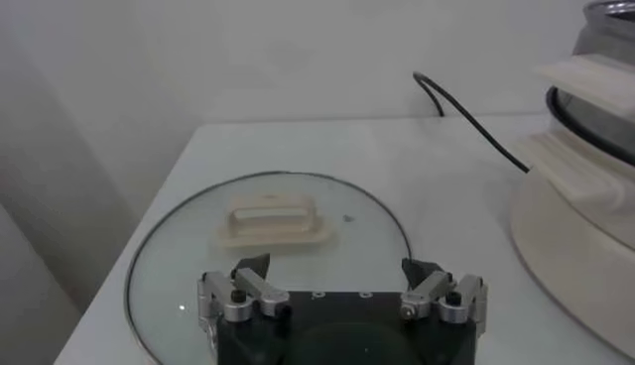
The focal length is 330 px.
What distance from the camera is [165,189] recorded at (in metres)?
0.417

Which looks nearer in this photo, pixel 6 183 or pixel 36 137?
pixel 36 137

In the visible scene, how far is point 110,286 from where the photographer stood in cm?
30.1

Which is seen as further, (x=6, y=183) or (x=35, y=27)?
(x=6, y=183)

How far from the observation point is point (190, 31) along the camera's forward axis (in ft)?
1.614

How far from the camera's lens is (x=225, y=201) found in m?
0.388

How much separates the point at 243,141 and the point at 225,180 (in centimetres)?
10.7

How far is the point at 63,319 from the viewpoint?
2.069ft

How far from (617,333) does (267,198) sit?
28.5 centimetres

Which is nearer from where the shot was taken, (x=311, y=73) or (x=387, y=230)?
(x=387, y=230)

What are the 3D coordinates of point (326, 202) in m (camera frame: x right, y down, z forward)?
(0.009, 0.022, 0.384)

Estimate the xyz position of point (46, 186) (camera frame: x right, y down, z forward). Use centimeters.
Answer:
(-53.1, 0.6, 62.8)

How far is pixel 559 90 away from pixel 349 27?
320 millimetres

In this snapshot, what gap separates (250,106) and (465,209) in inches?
15.05

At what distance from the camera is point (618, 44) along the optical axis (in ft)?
0.698

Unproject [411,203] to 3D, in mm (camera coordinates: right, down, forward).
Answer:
(110, 24, 391)

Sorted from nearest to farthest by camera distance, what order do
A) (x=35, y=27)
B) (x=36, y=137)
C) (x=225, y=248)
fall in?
(x=225, y=248) → (x=35, y=27) → (x=36, y=137)

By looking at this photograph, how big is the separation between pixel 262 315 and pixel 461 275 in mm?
229

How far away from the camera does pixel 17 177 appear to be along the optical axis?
24.08 inches

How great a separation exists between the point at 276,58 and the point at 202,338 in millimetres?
421

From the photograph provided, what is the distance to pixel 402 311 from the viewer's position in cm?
14.6

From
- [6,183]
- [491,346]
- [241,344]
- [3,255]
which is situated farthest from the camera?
[6,183]

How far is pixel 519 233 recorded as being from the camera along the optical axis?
32.1cm
